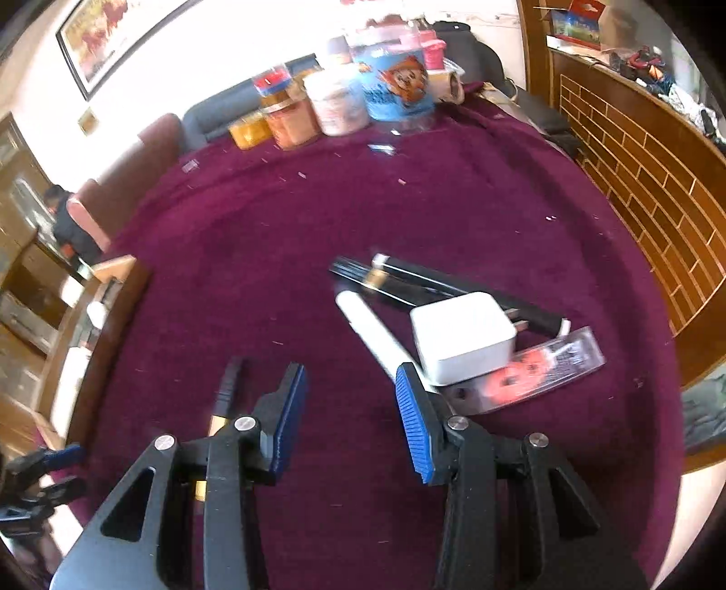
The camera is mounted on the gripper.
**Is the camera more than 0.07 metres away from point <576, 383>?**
yes

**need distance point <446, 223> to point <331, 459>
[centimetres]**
20.4 centimetres

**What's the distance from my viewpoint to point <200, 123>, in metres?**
1.240 metres

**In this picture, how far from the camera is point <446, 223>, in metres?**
0.228 metres

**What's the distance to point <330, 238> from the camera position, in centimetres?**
25.6 centimetres

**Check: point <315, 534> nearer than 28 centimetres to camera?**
yes

